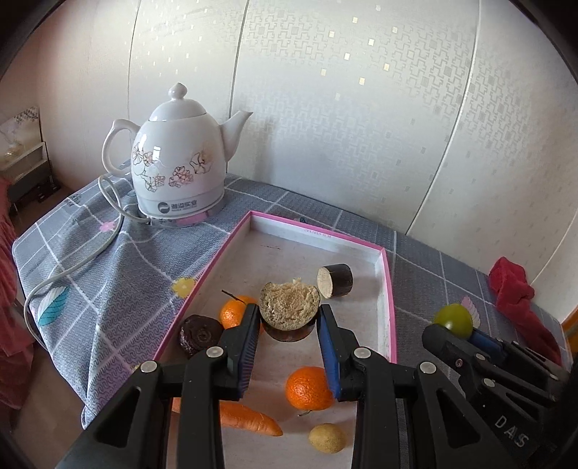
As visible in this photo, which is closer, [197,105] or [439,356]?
[439,356]

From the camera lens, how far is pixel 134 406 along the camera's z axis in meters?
0.046

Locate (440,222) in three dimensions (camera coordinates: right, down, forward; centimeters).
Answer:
(28.0, -5.3, 33.3)

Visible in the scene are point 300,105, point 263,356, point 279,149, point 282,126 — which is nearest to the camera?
point 263,356

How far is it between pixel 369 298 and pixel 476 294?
0.242 meters

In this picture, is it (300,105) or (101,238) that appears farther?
(300,105)

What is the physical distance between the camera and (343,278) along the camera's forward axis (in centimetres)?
22.1

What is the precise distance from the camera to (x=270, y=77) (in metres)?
0.295

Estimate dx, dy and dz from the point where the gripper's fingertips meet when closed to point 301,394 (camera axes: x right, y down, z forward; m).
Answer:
(0.010, 0.064, 0.000)

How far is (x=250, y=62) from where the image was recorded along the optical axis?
0.932 feet

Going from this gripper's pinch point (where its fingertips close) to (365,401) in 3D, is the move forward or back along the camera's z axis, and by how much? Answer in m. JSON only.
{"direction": "back", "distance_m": 0.077}

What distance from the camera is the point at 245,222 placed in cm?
28.1

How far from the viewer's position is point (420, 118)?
0.251 meters

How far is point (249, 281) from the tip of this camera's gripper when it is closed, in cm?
11.5

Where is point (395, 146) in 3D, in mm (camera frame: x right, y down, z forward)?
(174, -169, 296)

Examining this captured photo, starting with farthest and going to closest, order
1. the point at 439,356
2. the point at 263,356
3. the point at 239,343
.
the point at 263,356, the point at 439,356, the point at 239,343

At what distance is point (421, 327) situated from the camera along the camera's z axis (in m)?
0.223

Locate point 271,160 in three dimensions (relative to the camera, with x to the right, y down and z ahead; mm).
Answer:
(-30, -172, 396)

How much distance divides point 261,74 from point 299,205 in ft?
0.828

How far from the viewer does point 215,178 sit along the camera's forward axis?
0.943ft

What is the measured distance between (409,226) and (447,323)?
297 mm

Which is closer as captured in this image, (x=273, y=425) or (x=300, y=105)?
(x=273, y=425)

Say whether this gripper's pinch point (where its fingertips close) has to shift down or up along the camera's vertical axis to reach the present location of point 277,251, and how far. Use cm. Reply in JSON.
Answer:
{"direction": "up", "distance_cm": 3.4}

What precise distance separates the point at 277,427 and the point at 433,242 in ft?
1.315

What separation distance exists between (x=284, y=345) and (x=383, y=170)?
308 millimetres

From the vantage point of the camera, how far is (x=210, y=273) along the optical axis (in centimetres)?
21.3

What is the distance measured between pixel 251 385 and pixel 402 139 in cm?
37.9
